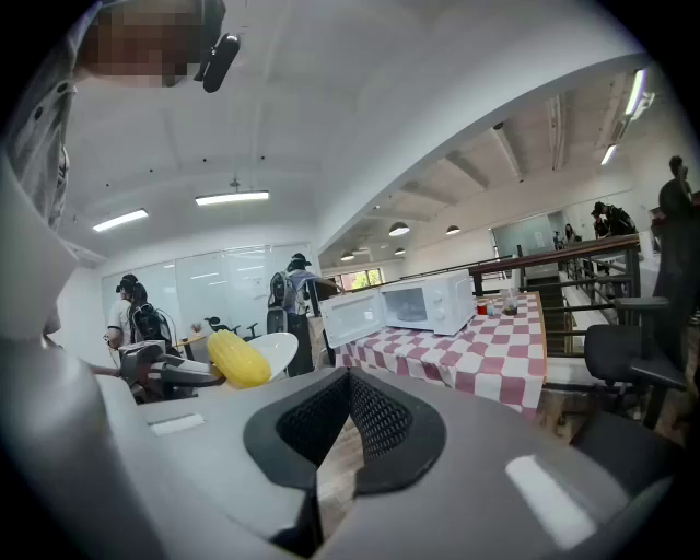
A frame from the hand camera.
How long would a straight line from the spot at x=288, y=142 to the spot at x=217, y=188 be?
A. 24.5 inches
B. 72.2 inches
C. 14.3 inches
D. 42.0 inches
B
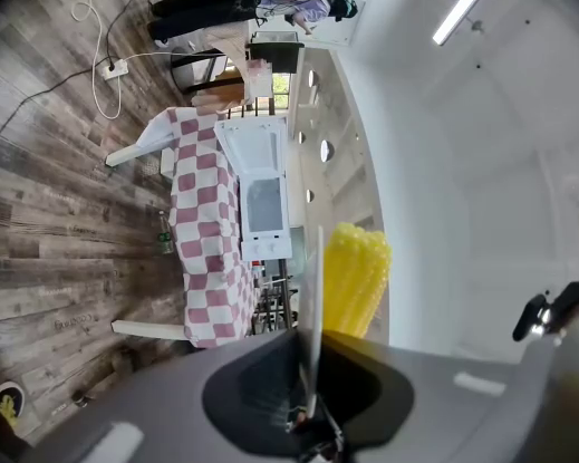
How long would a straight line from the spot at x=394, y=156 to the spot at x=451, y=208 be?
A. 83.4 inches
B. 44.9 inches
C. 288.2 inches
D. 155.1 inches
B
